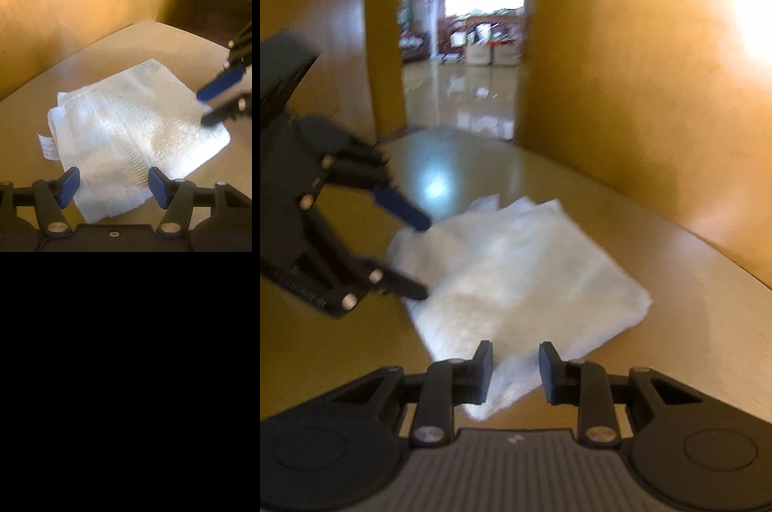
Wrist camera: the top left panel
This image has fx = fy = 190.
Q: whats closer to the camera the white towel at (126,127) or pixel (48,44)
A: white towel at (126,127)
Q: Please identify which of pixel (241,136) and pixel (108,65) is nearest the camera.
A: pixel (241,136)
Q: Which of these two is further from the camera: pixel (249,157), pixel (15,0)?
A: pixel (15,0)
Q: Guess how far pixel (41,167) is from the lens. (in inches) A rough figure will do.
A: 8
